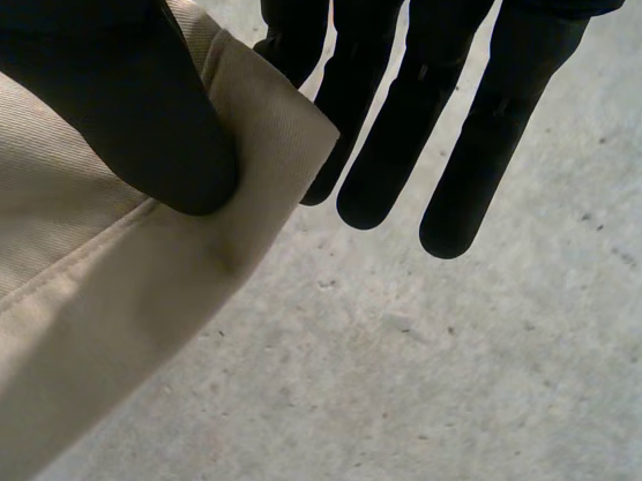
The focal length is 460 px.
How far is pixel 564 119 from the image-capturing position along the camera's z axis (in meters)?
0.74

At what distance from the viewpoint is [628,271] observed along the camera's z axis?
0.69 m

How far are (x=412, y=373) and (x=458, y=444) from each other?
0.370ft

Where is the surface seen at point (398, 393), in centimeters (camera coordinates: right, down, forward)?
(11.0, 21.8, 65.0)

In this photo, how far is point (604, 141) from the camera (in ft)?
2.40

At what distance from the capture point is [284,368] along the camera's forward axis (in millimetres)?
665

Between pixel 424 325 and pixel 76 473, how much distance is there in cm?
55.4

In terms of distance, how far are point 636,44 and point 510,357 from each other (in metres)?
0.56

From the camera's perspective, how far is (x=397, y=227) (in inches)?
27.78

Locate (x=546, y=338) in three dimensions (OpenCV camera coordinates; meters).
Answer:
(0.326, 0.142, 0.665)

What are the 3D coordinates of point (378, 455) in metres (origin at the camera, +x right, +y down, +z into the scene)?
(0.079, 0.298, 0.632)

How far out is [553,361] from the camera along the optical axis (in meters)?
0.66

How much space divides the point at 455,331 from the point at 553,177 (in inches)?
11.47

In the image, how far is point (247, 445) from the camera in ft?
2.11

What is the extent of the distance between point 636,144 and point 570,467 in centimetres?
49.8

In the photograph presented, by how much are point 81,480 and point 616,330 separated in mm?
807

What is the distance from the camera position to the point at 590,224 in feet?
2.31

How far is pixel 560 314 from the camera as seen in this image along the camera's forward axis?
67.3 centimetres
